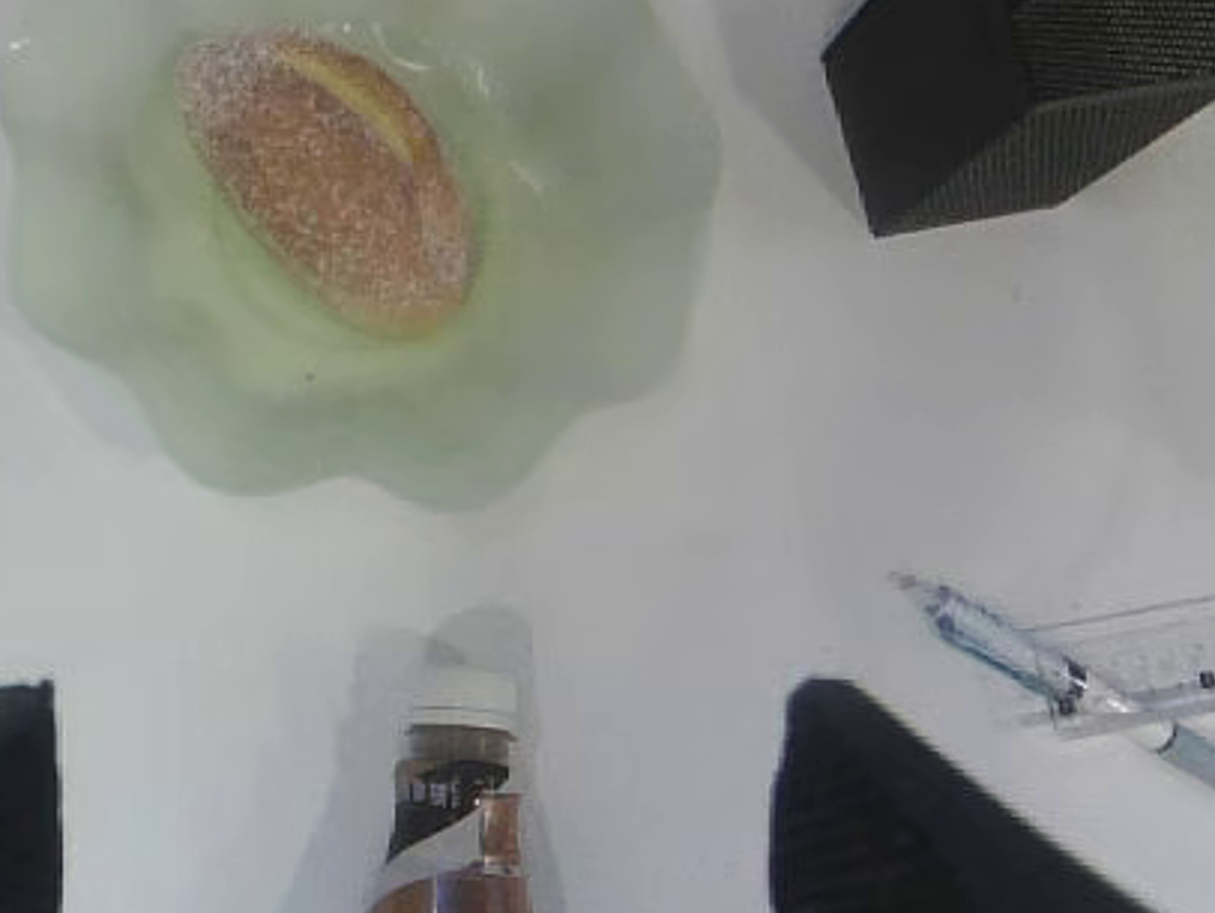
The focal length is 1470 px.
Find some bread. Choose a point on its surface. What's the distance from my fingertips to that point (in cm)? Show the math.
Where the fingertips would meet: at (419, 788), depth: about 12.0 cm
Bread: at (318, 148), depth: about 42.8 cm
Ahead = object depth - fingertip depth = 42.8 - 12.0 = 30.8 cm
Right of the fingertips: about -2.3 cm
Down from the fingertips: about -10.5 cm
Straight-line distance = sqrt(ahead^2 + right^2 + down^2) = sqrt(30.8^2 + (-2.3)^2 + (-10.5)^2) = 32.6 cm
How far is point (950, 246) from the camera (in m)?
0.514
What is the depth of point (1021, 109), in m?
0.414
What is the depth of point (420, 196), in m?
0.437
